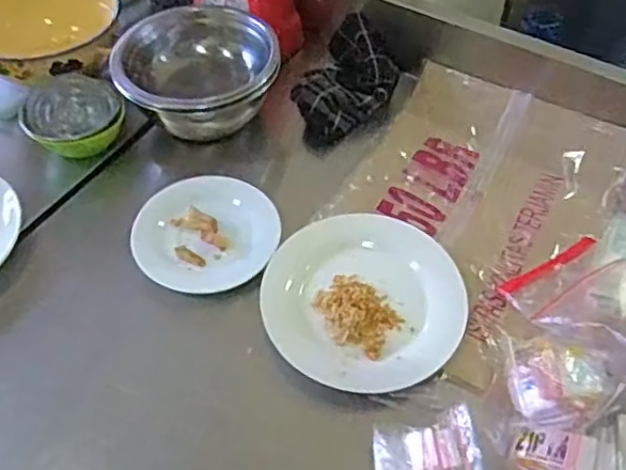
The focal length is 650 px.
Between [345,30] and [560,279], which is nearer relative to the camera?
[560,279]

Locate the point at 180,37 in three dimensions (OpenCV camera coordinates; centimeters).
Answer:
(-16.0, -23.7, 79.1)

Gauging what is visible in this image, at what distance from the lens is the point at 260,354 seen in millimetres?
626

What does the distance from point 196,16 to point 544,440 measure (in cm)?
59.6

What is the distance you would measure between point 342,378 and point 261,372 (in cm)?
8.0

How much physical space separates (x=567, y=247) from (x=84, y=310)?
502mm

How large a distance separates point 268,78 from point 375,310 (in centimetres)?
30.5

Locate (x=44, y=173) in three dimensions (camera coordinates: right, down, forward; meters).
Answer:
(-0.327, -0.075, 0.809)

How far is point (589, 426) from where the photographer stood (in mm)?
555

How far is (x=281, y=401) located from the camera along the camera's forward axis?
0.60 meters

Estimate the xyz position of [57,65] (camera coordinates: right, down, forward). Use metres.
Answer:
(-0.299, -0.199, 0.777)

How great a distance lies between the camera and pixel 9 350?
63.0 cm

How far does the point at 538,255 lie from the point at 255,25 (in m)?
0.42

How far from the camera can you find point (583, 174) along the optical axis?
71.7 centimetres

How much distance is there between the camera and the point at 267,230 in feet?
2.26

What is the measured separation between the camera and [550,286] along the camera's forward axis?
25.16 inches

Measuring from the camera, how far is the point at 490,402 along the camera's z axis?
56.0 centimetres

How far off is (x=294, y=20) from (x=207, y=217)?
32.8 cm

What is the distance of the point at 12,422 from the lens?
596 millimetres

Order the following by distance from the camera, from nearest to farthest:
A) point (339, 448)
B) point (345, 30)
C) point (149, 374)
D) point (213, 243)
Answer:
point (339, 448) < point (149, 374) < point (213, 243) < point (345, 30)

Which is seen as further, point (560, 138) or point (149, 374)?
point (560, 138)

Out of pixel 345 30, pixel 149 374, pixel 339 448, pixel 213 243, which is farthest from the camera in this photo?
pixel 345 30

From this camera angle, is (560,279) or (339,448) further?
(560,279)
